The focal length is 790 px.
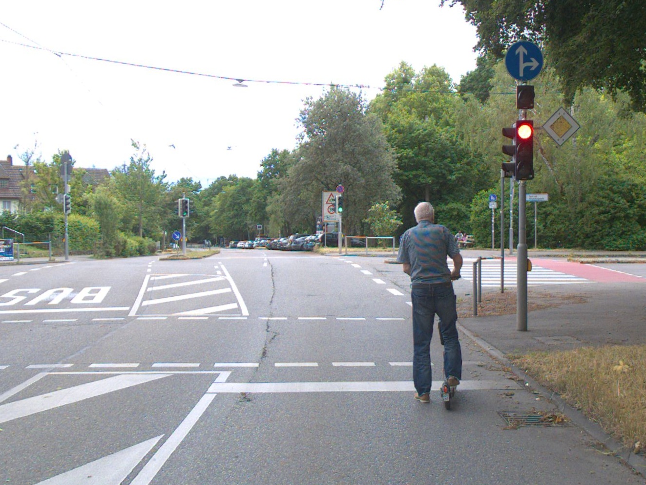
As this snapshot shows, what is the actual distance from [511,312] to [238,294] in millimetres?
6818

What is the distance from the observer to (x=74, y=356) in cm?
1004

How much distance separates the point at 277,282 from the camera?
2200cm

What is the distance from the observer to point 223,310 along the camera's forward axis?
50.4 ft

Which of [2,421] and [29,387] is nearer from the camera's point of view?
[2,421]

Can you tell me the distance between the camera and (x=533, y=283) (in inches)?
895

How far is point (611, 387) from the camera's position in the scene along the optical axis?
658cm

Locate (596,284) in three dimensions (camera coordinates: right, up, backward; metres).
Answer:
(7.80, -1.14, -21.97)

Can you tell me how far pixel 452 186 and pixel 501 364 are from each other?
174ft

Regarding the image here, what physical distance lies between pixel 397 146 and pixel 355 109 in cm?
1187

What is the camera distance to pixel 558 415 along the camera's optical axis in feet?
22.1

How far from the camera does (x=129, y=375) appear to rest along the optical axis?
884cm

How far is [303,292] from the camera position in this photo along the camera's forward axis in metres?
19.4

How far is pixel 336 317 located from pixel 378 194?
124 feet

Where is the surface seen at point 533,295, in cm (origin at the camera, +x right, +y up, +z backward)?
(494, -119, -1822)

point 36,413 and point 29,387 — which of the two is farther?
point 29,387

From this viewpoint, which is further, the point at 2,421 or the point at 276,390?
the point at 276,390

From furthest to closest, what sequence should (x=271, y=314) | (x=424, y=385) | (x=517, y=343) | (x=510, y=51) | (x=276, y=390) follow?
1. (x=271, y=314)
2. (x=510, y=51)
3. (x=517, y=343)
4. (x=276, y=390)
5. (x=424, y=385)

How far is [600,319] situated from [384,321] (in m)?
3.67

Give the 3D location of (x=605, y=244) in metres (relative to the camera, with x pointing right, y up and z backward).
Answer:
(15.19, -0.12, -41.41)

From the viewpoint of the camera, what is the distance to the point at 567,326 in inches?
482

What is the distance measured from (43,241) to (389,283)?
3223 cm

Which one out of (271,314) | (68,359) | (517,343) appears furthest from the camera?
(271,314)
